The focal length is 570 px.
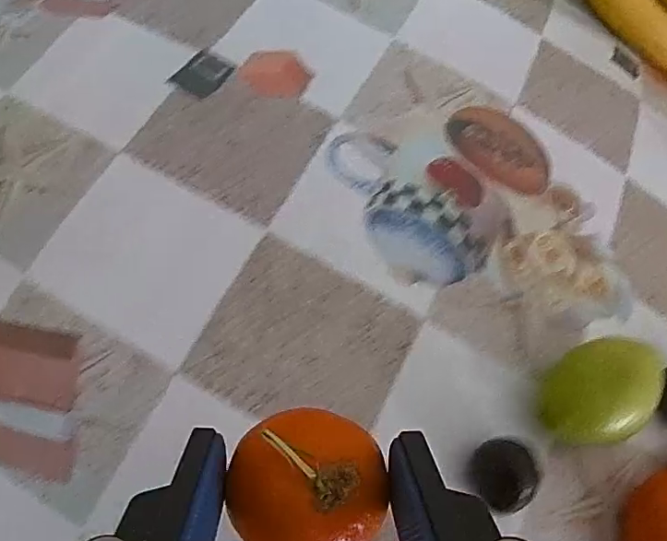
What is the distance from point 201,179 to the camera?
0.695 ft

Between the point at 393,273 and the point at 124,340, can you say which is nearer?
the point at 124,340

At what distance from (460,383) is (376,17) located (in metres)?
0.181

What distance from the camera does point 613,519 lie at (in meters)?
0.192

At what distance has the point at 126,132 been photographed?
0.213 metres

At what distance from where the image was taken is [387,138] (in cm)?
23.6

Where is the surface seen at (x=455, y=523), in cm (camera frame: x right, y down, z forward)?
(2.0, 4.0, 8.3)

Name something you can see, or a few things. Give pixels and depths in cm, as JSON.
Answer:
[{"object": "orange mandarin", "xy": [307, 486], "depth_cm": 10.4}]

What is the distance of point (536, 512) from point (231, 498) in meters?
0.130

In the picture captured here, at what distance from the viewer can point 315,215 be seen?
215mm

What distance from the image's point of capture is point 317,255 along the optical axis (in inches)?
8.24

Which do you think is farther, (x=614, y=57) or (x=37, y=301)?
(x=614, y=57)

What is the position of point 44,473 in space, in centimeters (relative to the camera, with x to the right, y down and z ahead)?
(-9.4, 6.6, 15.9)

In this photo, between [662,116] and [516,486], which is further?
[662,116]

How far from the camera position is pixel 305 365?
0.192 meters

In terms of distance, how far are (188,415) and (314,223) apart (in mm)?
85

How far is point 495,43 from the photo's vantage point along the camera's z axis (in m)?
0.274
